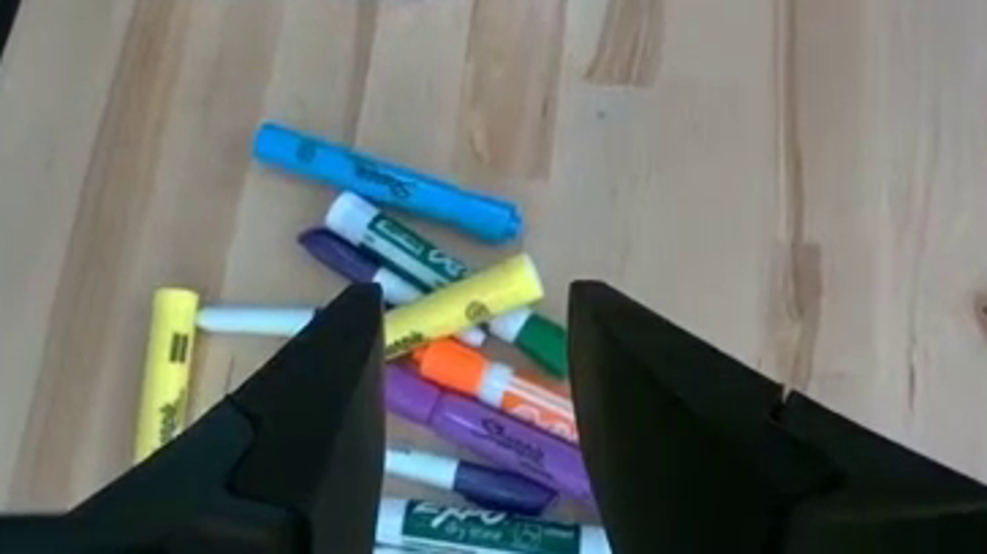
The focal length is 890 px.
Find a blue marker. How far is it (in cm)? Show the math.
Position in the image: (479, 213)
Endpoints: (257, 141), (520, 228)
Span in the image = √((520 − 257)² + (228 − 141)²) = 277 px
Physical span ≈ 11.9 cm
Distance from the camera = focal length × physical span ÷ span in the image = 890 × 11.9 ÷ 277 = 38.2 cm
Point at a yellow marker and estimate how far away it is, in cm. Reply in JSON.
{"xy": [504, 289], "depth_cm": 32.8}
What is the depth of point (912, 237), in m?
0.351
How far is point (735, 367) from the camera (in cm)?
8.0
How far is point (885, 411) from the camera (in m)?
0.329
